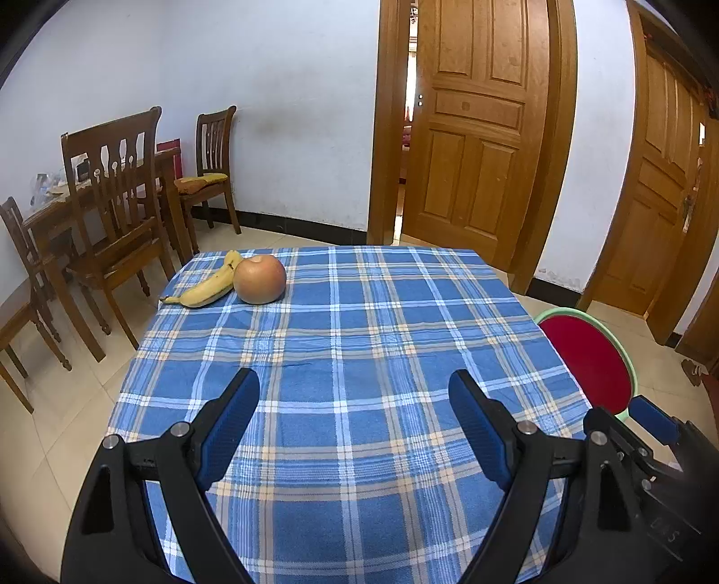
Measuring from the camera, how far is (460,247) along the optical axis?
1.670 metres

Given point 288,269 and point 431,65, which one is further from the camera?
point 431,65

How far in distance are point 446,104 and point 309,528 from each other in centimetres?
178.4

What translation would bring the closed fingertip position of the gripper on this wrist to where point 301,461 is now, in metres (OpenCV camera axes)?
(-0.046, 0.104, 0.070)

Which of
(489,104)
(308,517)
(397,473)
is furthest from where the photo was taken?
(489,104)

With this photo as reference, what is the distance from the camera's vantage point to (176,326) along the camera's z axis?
31.5cm

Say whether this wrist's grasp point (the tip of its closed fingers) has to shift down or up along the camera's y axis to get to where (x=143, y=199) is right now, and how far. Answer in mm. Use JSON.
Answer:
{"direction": "up", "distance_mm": 424}

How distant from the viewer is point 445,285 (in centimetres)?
42.3

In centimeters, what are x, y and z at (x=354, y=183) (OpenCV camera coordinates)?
(-1.2, -63.3, 144.9)

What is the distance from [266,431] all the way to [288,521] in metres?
0.087

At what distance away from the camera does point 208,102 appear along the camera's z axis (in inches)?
54.92

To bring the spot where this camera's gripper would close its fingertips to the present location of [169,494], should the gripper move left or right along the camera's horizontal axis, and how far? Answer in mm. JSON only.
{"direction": "left", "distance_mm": 45}

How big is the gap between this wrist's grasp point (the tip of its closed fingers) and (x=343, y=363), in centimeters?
16.5

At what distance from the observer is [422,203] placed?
1691 mm

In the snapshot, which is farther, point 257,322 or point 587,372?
point 587,372

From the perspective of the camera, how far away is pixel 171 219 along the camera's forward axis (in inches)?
43.48

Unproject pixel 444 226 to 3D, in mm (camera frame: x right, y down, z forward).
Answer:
(565, -452, 1670)

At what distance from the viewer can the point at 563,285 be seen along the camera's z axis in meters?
1.236

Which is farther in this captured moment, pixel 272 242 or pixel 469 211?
pixel 272 242

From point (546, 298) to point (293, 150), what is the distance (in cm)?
171.7

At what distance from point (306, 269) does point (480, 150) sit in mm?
1405

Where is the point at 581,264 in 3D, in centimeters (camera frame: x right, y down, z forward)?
(121.9, -17.8, 112.5)

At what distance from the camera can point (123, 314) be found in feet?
3.609

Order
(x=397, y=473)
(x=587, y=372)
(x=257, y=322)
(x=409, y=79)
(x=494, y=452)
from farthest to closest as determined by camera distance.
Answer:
(x=409, y=79) > (x=587, y=372) > (x=257, y=322) > (x=397, y=473) > (x=494, y=452)

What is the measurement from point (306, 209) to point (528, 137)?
4.571 feet

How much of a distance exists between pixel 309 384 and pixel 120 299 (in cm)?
163.1

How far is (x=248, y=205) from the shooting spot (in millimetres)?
1807
